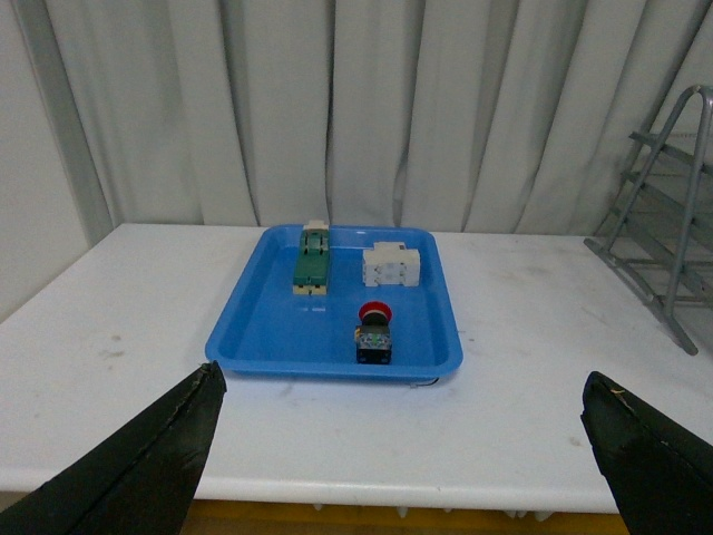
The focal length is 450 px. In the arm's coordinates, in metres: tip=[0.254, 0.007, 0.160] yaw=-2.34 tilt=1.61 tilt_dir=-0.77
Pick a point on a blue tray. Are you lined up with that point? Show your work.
Blue tray: pixel (262, 336)
Going straight down, the gripper lands: below the picture
Offset right in the picture ≈ -0.113 m
Offset up in the picture ≈ 0.343 m
Picture right, in the arm's axes = (cos(yaw), sin(yaw)) = (cos(-2.34), sin(-2.34)) = (-0.696, -0.718)
Picture up, in the arm's axes = (-sin(yaw), cos(yaw)) = (0.718, -0.696)
Move = offset right × picture right + offset up × picture up = -0.113 × (-0.696, -0.718) + 0.343 × (0.718, -0.696) = (0.325, -0.158) m
Target = tip + move = (0.254, 0.007) + (0.325, -0.158) = (0.579, -0.151) m
Distance to move = √(0.325² + (-0.158)²) = 0.361 m
Lined up (within 0.02 m)? 0.361 ≥ 0.02, so no
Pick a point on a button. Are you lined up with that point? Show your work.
Button: pixel (375, 332)
Going straight down, the gripper lands: below the picture
Offset right in the picture ≈ 0.016 m
Offset up in the picture ≈ 0.308 m
Picture right, in the arm's axes = (cos(yaw), sin(yaw)) = (cos(-2.34), sin(-2.34)) = (-0.696, -0.718)
Picture up, in the arm's axes = (-sin(yaw), cos(yaw)) = (0.718, -0.696)
Move = offset right × picture right + offset up × picture up = 0.016 × (-0.696, -0.718) + 0.308 × (0.718, -0.696) = (0.210, -0.226) m
Target = tip + move = (0.254, 0.007) + (0.210, -0.226) = (0.464, -0.219) m
Distance to move = √(0.210² + (-0.226)²) = 0.309 m
Lined up (within 0.02 m)? 0.309 ≥ 0.02, so no
